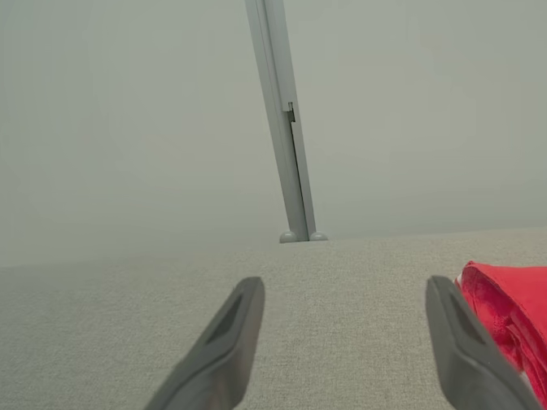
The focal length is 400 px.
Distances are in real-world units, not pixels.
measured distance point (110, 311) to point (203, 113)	0.47m.
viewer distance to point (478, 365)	0.07m.
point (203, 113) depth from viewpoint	0.82m.
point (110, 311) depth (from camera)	0.44m.
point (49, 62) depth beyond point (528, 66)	0.21m.
